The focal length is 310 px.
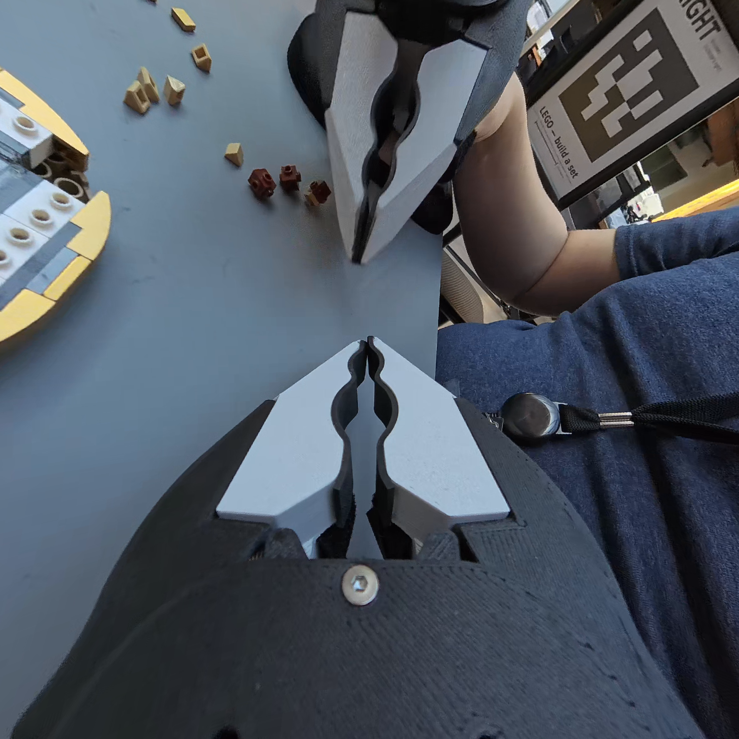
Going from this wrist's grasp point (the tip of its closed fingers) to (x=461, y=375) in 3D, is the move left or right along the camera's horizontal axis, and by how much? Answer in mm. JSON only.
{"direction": "right", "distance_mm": 68}

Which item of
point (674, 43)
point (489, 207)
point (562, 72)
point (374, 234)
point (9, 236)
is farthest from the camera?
point (562, 72)

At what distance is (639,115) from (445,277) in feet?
1.669

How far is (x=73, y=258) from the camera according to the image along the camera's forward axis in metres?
0.088

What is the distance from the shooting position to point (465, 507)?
0.065 m

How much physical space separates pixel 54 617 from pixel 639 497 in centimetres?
23.3

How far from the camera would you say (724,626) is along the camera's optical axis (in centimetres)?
12.6

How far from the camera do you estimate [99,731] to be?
3.8 centimetres

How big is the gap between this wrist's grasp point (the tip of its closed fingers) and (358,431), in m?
0.050

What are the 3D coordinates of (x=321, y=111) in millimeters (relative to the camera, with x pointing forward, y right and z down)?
(216, -34, -180)

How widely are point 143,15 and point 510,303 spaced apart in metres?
0.385

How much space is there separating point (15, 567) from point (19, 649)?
0.018 m

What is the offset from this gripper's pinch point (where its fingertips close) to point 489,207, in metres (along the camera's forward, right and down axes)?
(0.144, 0.116, -0.141)

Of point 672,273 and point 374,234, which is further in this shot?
point 672,273

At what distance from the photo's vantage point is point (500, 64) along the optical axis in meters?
0.133

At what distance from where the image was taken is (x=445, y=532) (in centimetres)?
6.0

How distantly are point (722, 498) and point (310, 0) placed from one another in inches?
17.55

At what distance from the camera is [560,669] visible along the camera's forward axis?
0.136ft

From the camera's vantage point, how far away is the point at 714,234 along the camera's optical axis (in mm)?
255

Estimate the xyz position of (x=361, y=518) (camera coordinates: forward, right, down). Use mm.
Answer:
(152, -4, 73)

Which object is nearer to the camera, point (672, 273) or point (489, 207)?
point (672, 273)

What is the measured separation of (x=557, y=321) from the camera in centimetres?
25.7

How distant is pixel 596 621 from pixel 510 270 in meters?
0.351

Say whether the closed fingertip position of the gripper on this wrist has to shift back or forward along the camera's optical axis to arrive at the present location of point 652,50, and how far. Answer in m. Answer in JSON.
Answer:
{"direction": "forward", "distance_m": 0.364}

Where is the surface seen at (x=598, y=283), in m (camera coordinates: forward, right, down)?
(0.314, 0.232, -0.087)

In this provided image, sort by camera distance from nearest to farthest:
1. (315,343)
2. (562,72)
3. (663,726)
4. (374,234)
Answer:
(663,726) < (374,234) < (315,343) < (562,72)

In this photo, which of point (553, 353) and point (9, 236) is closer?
point (9, 236)
